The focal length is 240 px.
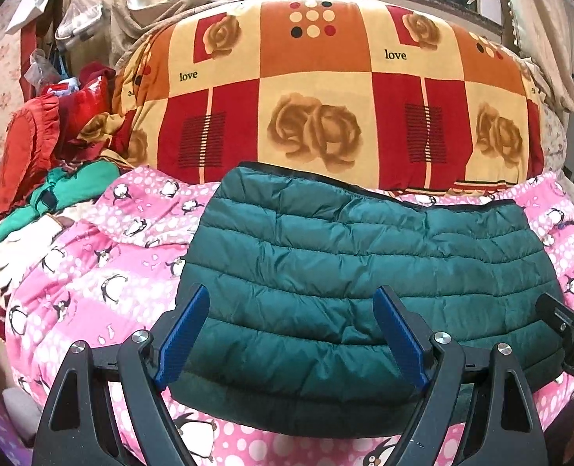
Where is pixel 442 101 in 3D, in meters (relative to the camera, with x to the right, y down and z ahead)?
(0.368, -0.312, 0.424)

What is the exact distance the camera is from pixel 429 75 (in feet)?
1.345

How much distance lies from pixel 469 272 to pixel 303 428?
0.189 meters

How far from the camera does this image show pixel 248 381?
0.141 meters

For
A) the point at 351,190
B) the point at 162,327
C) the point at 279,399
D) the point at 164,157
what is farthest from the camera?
the point at 164,157

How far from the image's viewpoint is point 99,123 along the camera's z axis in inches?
18.39

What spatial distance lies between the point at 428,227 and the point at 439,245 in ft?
0.134

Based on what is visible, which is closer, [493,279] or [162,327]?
[162,327]

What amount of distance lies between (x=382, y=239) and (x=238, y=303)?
0.137 m

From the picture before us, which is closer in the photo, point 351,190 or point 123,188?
point 351,190

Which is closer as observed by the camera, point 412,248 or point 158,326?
point 158,326

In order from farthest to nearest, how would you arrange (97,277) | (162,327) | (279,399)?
(97,277) > (279,399) > (162,327)

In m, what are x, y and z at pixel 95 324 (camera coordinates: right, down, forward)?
(-0.256, 0.123, 0.231)

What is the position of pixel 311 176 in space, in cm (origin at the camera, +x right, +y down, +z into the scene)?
(2.6, -6.0, 25.3)

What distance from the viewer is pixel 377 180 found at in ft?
1.570

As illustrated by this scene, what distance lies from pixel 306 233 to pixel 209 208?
103 millimetres

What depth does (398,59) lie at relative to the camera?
41.2 centimetres

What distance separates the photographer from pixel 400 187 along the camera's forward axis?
0.473 meters

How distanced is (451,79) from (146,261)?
2.466 feet

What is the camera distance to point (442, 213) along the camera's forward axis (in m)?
0.251

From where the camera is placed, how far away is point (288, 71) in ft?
1.509

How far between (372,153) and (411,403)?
464 mm

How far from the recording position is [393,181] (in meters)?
0.473
